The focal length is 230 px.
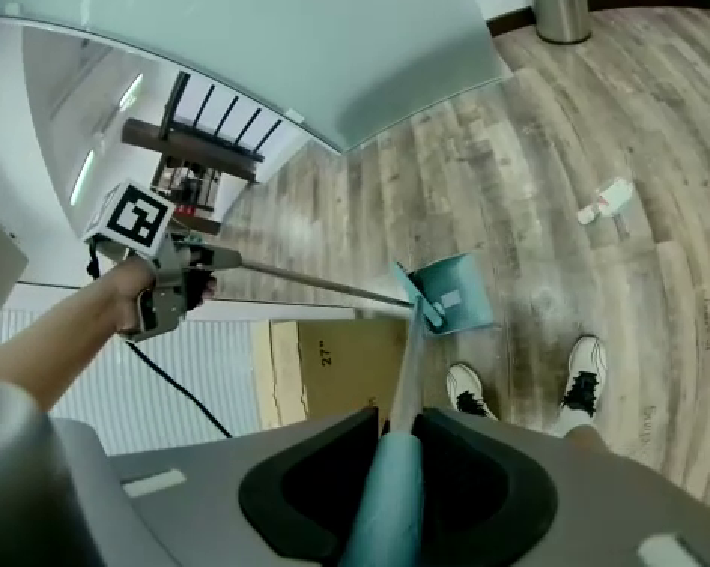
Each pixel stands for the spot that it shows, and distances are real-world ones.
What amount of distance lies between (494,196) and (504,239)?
155mm

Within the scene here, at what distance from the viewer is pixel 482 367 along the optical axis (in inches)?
23.08

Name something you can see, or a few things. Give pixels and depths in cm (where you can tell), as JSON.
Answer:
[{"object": "teal broom handle", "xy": [379, 542]}, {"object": "dustpan", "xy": [455, 292], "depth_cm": 67.3}]

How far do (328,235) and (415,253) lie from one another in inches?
20.95

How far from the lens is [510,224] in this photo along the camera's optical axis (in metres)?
0.575

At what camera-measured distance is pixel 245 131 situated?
1.520 meters

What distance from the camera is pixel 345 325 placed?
0.589 metres

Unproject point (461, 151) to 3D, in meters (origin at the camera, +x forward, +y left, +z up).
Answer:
(0.715, -0.368, 0.498)

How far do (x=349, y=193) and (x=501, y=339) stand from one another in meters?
0.937

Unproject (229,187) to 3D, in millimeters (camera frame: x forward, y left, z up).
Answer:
(2676, 1594, 1195)

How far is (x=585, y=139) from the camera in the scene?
0.409m

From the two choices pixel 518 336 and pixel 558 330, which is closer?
pixel 558 330

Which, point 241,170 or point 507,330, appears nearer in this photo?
point 507,330

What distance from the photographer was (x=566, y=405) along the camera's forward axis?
0.342 metres

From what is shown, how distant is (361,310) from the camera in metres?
0.959

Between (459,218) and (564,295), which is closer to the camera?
(564,295)

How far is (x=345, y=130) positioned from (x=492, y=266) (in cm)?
94.6

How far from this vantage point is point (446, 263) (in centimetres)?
69.6
